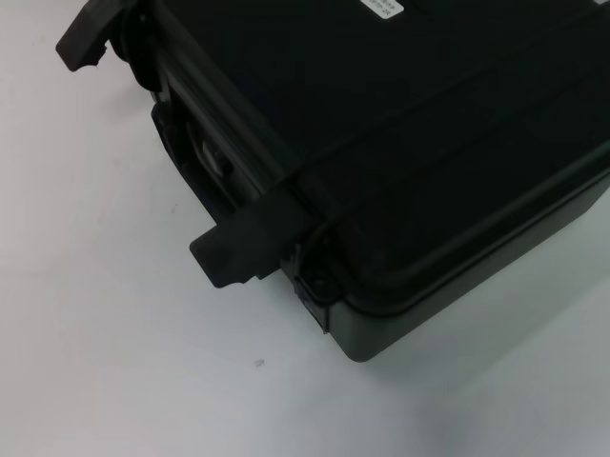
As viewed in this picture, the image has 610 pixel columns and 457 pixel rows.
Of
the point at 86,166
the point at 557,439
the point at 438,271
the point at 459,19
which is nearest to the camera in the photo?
the point at 438,271

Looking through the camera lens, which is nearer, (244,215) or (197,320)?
(244,215)

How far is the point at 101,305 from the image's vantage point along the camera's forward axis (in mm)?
355

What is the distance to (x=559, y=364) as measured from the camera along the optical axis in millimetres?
338

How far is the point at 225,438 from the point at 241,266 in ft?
0.442

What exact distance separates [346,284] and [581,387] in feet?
0.595

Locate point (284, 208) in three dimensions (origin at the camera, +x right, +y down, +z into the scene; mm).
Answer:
(-2, -6, 235)

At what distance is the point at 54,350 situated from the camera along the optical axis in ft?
1.115

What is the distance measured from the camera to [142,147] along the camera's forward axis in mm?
422

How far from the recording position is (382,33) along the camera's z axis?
0.893ft

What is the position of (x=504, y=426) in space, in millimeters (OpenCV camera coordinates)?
(117, 111, 324)

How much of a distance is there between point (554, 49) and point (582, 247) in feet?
0.478

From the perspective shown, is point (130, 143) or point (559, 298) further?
point (130, 143)

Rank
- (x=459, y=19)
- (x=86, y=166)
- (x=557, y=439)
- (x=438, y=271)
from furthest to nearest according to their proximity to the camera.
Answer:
(x=86, y=166) → (x=557, y=439) → (x=459, y=19) → (x=438, y=271)

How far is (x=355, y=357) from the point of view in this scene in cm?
31.9

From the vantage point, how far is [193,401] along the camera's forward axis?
32.5 centimetres

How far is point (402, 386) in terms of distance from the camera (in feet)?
1.084

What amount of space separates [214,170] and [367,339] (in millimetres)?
126

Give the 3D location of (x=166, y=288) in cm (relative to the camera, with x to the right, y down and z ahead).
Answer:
(-7.4, 3.9, 35.8)

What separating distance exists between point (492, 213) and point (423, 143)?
40 mm

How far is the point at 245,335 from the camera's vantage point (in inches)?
13.38

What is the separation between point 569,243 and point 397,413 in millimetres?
150
